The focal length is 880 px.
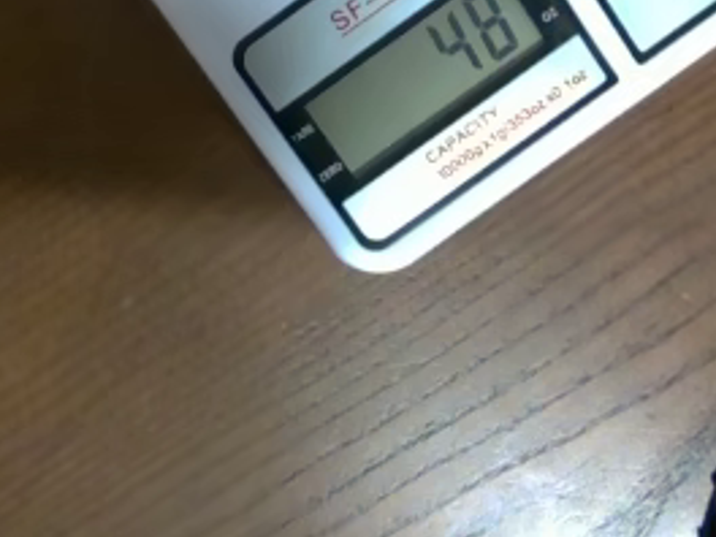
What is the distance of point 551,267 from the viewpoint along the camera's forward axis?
0.716 feet

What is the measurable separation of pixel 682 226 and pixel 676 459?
57mm

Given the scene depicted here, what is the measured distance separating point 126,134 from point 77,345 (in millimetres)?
53

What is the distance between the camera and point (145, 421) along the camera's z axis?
215 millimetres

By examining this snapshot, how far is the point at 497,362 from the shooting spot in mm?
220

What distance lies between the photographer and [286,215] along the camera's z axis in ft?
0.700

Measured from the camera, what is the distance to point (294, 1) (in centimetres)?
18.7

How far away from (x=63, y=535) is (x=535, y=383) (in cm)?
12.2

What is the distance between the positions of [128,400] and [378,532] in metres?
0.070

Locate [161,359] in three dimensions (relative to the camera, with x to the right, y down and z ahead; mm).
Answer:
(-48, 22, 214)

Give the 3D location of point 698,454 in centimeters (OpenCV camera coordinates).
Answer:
(8.3, 4.5, 22.5)

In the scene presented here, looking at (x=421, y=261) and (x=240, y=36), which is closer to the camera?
(x=240, y=36)

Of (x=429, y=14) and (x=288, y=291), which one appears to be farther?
(x=288, y=291)

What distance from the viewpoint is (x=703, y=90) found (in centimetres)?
21.7

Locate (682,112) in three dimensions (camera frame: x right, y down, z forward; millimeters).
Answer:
(78, -38, 217)

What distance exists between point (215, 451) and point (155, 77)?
0.093 metres

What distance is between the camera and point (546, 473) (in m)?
0.223

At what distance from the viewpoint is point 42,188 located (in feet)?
0.685

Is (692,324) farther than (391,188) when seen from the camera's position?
Yes

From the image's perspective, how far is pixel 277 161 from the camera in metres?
0.193
